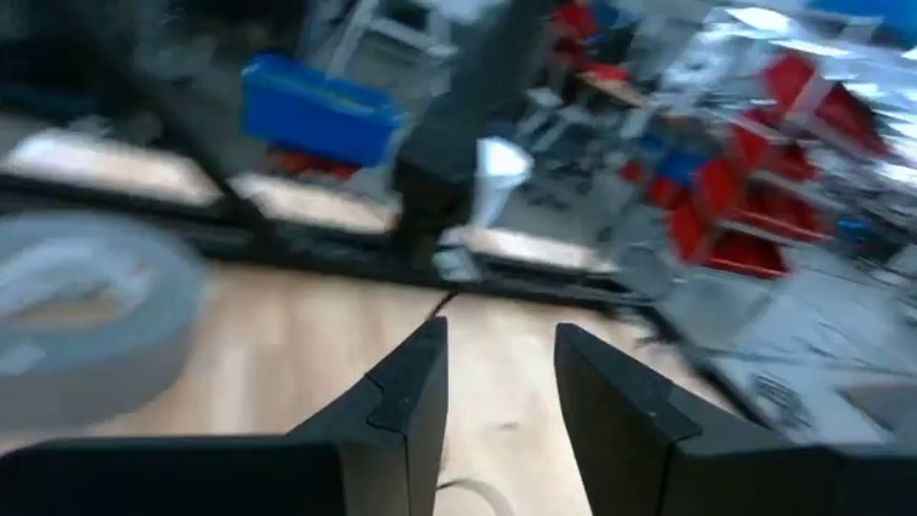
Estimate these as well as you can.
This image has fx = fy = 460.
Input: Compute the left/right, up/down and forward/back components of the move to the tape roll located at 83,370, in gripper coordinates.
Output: Left by 19.7 cm / down by 7.4 cm / forward by 9.6 cm
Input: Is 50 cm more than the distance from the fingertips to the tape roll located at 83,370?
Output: Yes
